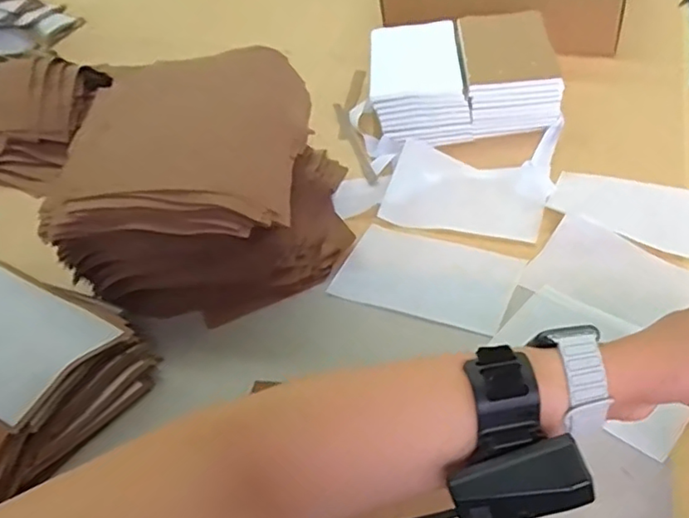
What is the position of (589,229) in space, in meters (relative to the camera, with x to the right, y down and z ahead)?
(0.254, -0.032, 0.592)

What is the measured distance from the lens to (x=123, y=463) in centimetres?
28.4

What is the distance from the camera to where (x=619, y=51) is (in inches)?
33.75

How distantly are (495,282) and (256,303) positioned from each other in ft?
0.791

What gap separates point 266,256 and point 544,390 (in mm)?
362

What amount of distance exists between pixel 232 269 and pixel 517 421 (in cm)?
37.1

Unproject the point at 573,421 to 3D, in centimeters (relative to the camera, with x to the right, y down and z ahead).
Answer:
(12.7, 8.9, 30.6)

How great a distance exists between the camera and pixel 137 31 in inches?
50.60

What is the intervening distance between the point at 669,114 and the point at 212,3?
0.970 metres

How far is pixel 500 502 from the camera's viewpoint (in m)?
0.276

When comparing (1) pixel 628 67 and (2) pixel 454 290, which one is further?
(1) pixel 628 67

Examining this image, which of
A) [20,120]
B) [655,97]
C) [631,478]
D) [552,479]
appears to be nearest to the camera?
[552,479]

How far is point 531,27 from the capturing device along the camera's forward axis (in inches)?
30.84

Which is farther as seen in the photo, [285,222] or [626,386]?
[285,222]

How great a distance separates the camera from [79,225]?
0.568 metres

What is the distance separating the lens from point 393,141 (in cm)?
76.8

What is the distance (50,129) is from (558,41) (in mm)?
703

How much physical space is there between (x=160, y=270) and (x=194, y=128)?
15.1 cm

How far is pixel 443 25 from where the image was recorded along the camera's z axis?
32.81 inches

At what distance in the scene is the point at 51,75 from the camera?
2.784 feet

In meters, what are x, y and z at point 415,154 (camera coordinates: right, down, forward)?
(0.087, -0.120, 0.716)

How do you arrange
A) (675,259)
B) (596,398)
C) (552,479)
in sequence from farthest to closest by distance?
(675,259) > (596,398) > (552,479)

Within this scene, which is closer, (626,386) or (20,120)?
(626,386)
